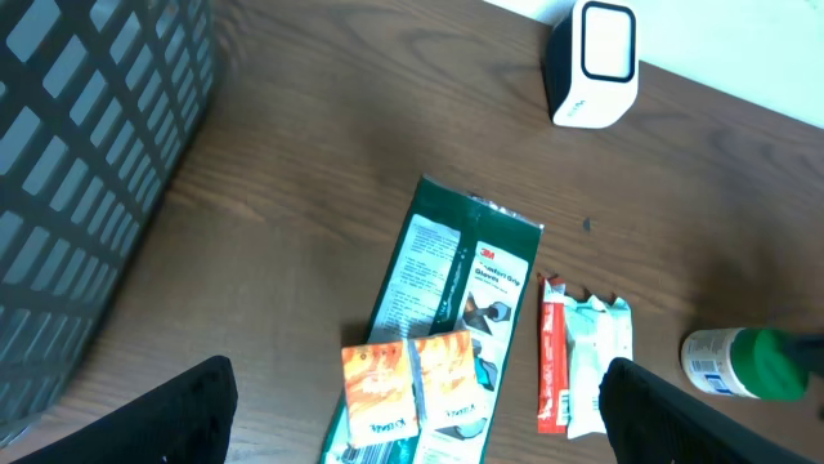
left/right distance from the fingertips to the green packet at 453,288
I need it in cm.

Right by 3.7cm.

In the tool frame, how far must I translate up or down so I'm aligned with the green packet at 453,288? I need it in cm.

Down by 15.2cm.

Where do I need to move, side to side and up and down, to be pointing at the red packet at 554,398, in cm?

Right by 13.2cm / down by 24.4cm.

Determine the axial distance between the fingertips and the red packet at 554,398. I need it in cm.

21.6cm.

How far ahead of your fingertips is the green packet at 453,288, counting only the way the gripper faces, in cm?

26.7cm.

